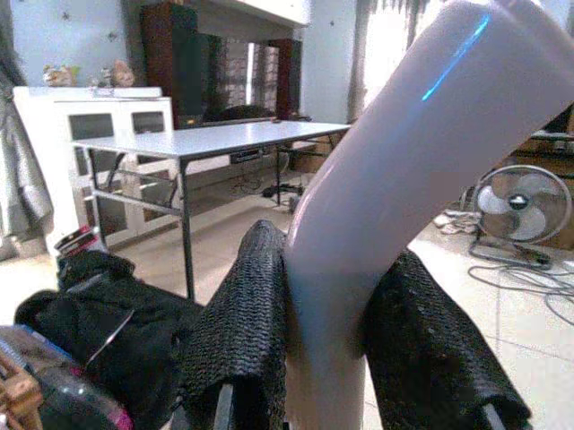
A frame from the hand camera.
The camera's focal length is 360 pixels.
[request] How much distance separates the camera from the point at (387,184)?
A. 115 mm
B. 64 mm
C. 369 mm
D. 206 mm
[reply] B
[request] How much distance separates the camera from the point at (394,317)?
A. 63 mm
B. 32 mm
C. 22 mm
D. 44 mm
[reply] A
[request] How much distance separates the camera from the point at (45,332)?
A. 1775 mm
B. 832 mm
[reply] B
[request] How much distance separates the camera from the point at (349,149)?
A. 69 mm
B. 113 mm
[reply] A
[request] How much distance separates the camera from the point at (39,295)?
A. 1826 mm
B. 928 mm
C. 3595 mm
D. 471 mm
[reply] B
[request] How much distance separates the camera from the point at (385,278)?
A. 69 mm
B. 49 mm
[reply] A
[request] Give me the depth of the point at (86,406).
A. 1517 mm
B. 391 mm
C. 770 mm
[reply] C
